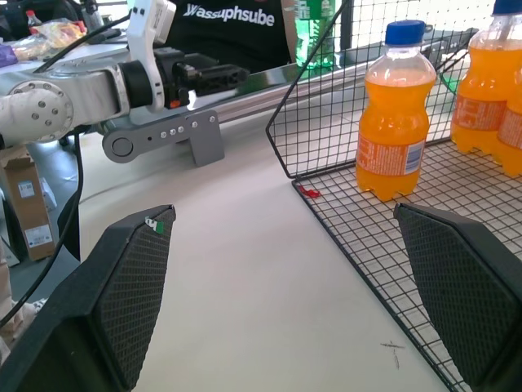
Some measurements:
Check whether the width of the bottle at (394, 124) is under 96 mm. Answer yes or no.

Yes

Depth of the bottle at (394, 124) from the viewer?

Approx. 277 mm

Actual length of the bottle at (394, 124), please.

Approx. 157 mm

